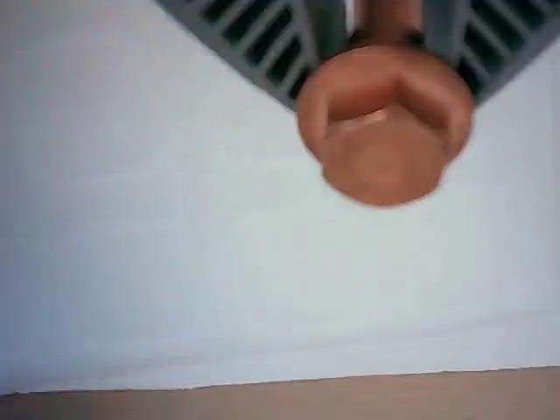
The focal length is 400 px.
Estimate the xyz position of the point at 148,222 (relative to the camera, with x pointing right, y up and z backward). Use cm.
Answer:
(-9.6, -1.4, -31.3)

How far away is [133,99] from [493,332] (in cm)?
33.9

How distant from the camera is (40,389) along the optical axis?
10.80 inches

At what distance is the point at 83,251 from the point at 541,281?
0.35 m

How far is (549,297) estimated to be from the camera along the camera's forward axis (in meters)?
0.30

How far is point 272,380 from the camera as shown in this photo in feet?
0.91

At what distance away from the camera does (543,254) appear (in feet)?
1.01

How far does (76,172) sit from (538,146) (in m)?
0.39

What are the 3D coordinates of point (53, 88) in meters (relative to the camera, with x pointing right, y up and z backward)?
(-0.185, 0.099, -0.342)

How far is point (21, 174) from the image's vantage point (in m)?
0.32

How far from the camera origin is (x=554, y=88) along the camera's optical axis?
35.3 centimetres

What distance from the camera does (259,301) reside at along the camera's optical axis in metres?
0.29

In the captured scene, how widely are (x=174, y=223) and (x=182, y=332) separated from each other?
83 mm

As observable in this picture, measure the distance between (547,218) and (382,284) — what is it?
0.15m

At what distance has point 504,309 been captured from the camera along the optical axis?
0.969ft

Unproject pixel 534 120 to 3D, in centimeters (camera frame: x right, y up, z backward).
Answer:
(22.7, 7.3, -34.4)

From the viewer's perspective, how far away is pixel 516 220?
1.044 ft

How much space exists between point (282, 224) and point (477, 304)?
15.6 cm
